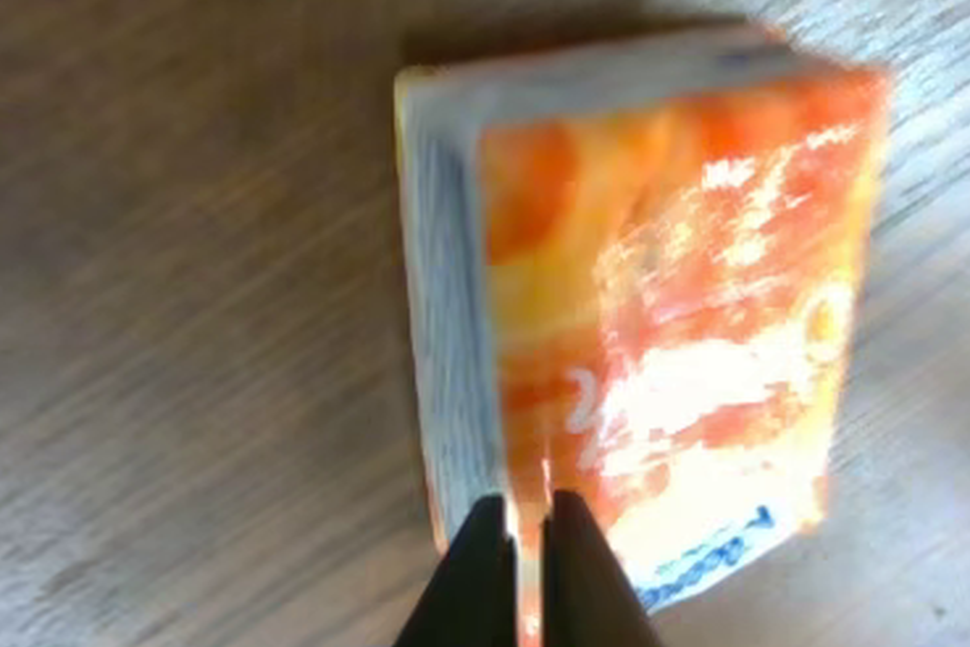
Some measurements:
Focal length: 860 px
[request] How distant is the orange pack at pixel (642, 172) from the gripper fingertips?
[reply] 4.3 centimetres
